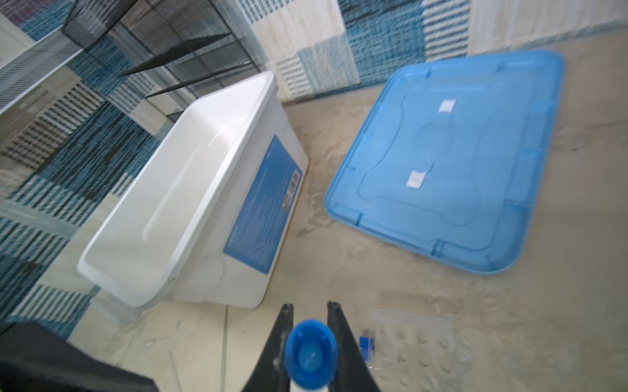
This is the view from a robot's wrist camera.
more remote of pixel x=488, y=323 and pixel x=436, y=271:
pixel x=436, y=271
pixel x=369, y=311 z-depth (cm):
26.8
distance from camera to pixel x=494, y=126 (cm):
30.6
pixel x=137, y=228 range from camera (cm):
36.8
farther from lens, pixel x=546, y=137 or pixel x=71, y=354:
pixel x=546, y=137
